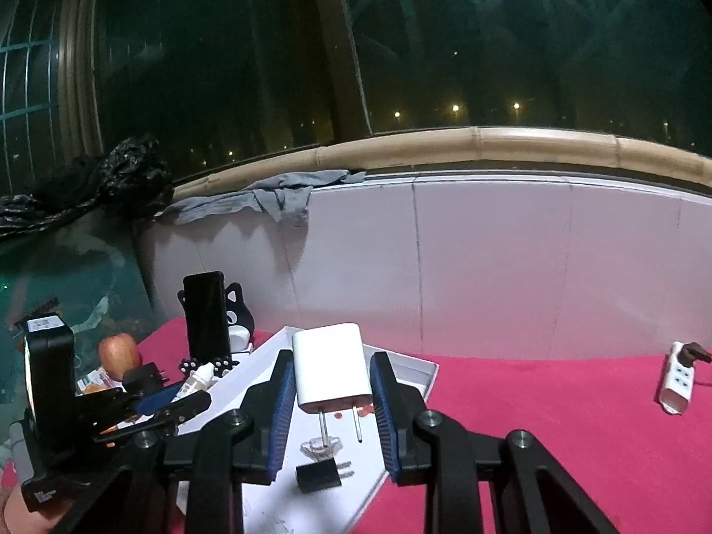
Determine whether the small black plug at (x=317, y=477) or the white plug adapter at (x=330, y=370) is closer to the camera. the white plug adapter
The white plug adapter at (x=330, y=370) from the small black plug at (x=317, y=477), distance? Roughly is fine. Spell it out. two hundred twenty-nine millimetres
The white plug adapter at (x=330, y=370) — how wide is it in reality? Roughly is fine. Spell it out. twenty-six millimetres
